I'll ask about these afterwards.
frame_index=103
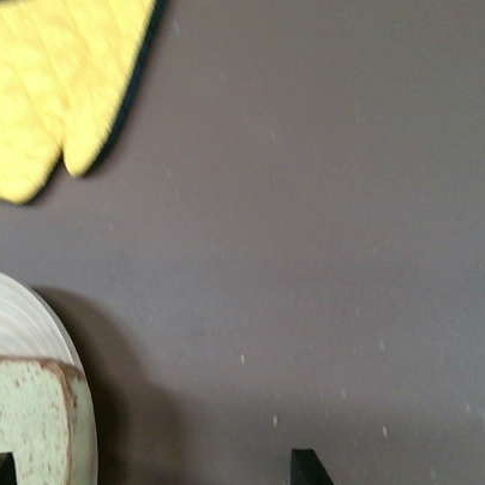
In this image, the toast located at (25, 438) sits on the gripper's left.
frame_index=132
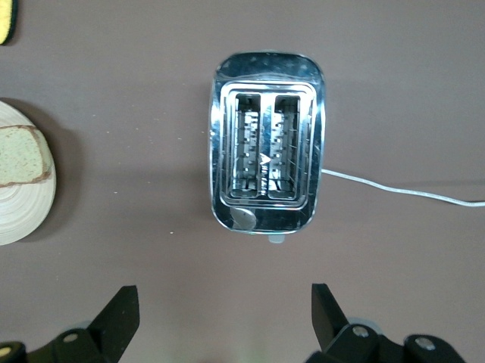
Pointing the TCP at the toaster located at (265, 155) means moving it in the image up.
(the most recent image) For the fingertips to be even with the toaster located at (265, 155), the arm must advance 9.6 inches.
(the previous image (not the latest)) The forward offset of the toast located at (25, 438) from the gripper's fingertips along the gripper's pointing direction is 5.2 inches.
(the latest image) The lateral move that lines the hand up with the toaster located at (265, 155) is 1.6 inches to the right.
